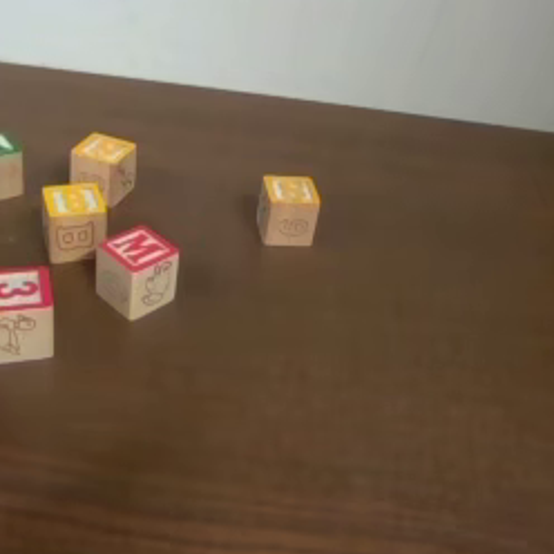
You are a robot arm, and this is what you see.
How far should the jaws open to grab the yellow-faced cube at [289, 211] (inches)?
1.4
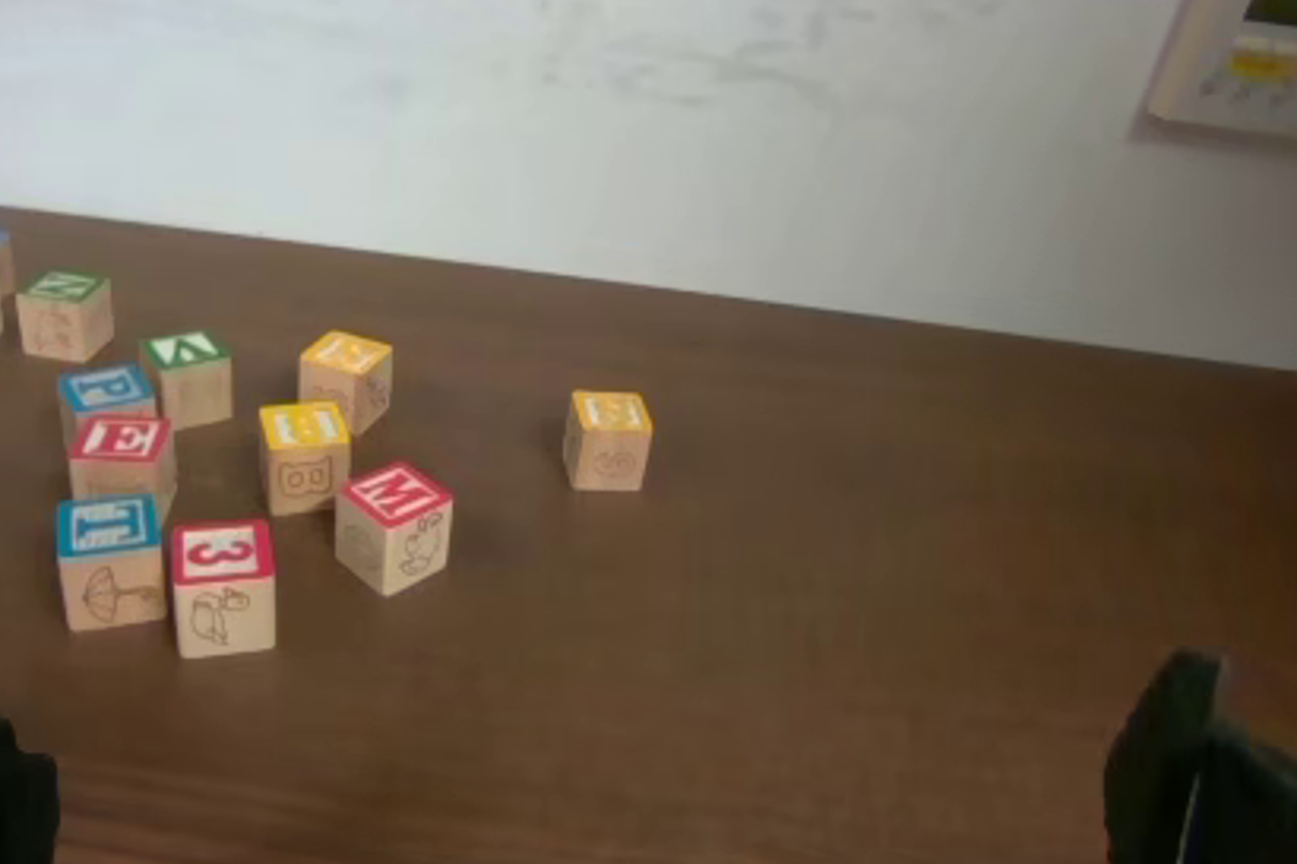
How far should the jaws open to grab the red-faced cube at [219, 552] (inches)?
1.2
